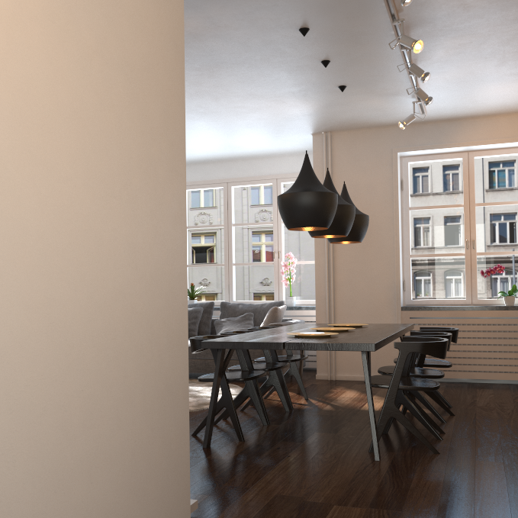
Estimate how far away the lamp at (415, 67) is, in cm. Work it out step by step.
Endpoints: (401, 49), (429, 77)
Physical size: about 28.7 cm
Size in the image = sqrt((429 - 401)^2 + (77 - 49)^2) = 40 px
Focal length: about 670 px
Distance from the camera = focal length * physical size / size in the image = 670 * 28.7 / 40 = 480.7 cm
